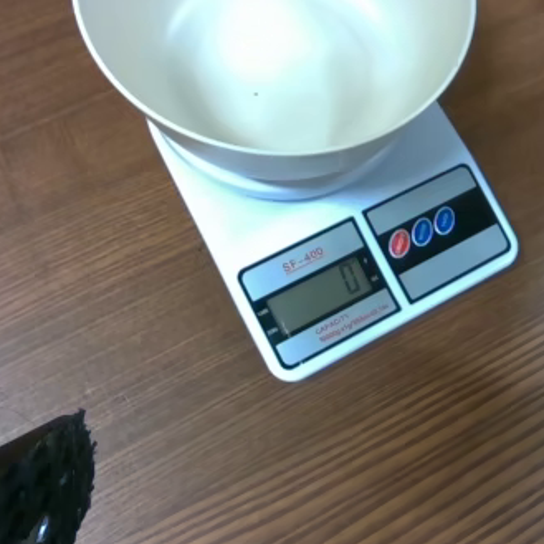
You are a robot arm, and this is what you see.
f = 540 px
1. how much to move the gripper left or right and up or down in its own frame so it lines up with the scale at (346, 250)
Left 4 mm, down 46 mm.
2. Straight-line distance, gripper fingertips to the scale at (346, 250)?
188 mm.
